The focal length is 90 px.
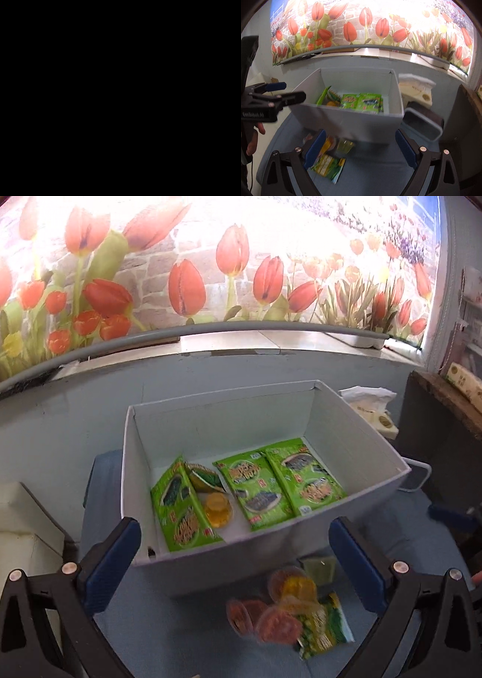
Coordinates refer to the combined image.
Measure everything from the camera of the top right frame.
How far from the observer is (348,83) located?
0.35 metres

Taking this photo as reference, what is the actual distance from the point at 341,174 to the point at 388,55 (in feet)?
1.63

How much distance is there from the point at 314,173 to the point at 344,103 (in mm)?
244

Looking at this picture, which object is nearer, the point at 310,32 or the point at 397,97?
the point at 397,97

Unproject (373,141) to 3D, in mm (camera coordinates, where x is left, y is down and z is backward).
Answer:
(-37, 96, -225)

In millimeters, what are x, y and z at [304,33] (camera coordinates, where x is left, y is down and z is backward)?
(310, -390, -330)

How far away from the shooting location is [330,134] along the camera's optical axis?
0.25m

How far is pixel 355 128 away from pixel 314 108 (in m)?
0.10

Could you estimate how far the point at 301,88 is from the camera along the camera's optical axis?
0.823ft

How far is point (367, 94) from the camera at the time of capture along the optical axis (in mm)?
326

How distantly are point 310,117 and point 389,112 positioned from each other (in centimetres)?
23.0

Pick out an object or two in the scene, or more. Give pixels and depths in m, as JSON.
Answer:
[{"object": "grey-rimmed tray", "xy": [423, 128], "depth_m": 0.210}, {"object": "tissue pack", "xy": [415, 92], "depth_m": 0.255}, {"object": "green packet", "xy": [328, 167], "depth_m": 0.170}, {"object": "blue table", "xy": [368, 170], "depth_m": 0.178}, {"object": "yellowish jelly cup", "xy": [345, 145], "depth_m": 0.203}]

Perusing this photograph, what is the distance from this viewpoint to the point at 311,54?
1.543 feet

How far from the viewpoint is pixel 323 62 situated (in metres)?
0.48

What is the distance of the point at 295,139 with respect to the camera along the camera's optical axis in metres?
0.23

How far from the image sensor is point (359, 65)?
439mm

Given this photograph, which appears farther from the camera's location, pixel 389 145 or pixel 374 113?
pixel 389 145

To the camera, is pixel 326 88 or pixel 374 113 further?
pixel 326 88
